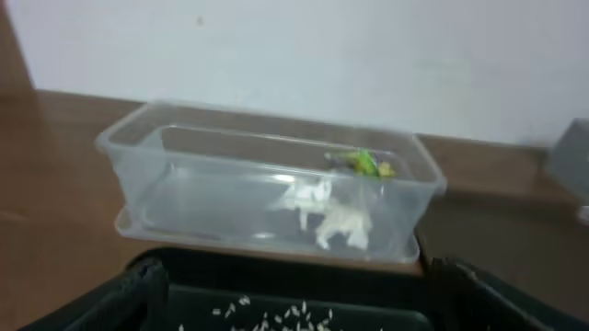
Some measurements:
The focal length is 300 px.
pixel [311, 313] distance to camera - 25.4 cm
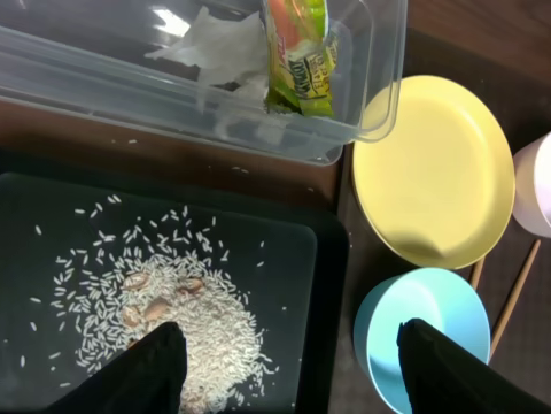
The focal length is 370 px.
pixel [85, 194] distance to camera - 27.6 cm
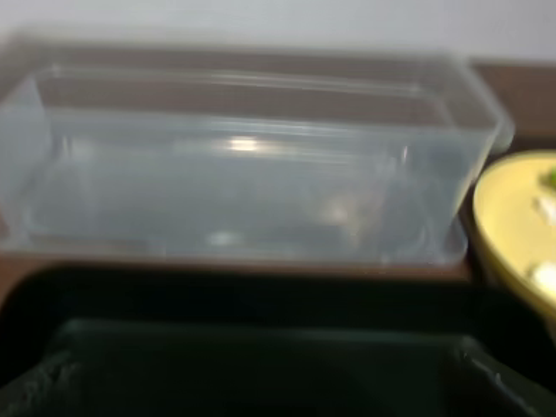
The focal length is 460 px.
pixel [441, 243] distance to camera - 31.0 cm
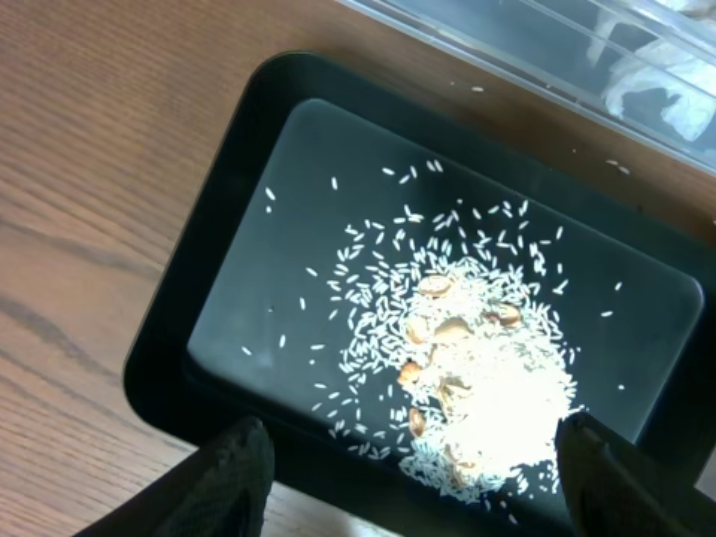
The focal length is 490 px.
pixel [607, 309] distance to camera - 25.0 cm
